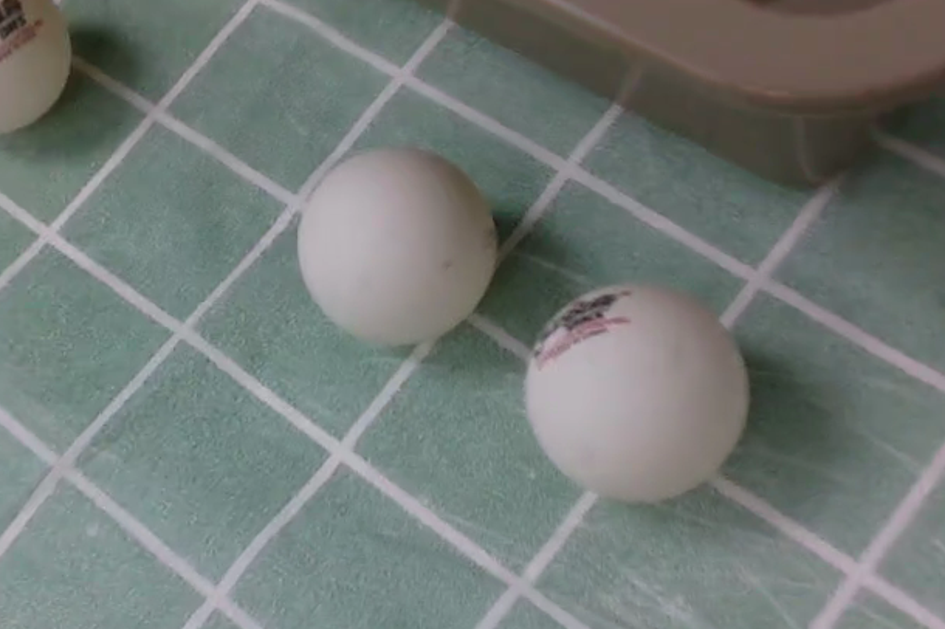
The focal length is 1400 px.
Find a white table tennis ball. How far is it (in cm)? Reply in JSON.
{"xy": [632, 369], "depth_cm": 24.0}
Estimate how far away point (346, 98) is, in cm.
32.5
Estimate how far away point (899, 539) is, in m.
0.26
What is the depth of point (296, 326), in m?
0.30
